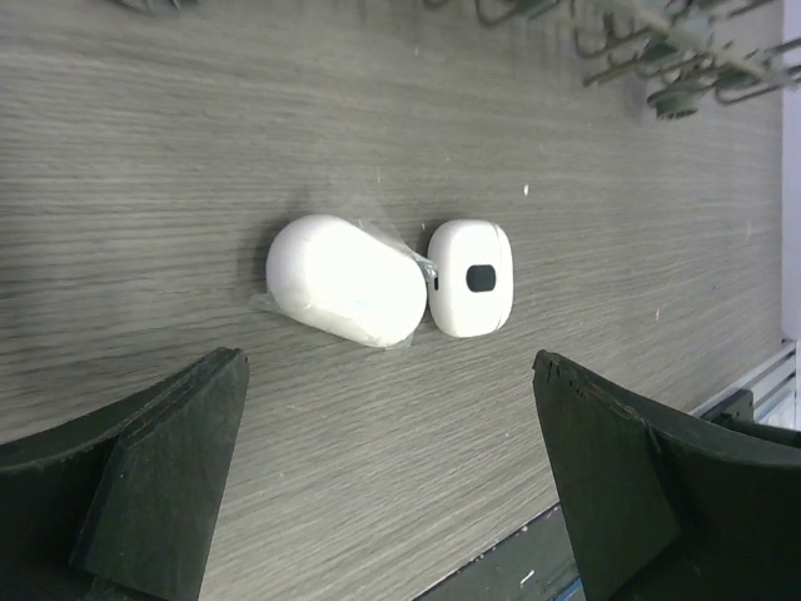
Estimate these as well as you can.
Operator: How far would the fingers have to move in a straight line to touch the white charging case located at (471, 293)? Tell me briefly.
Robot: approx 7.3cm
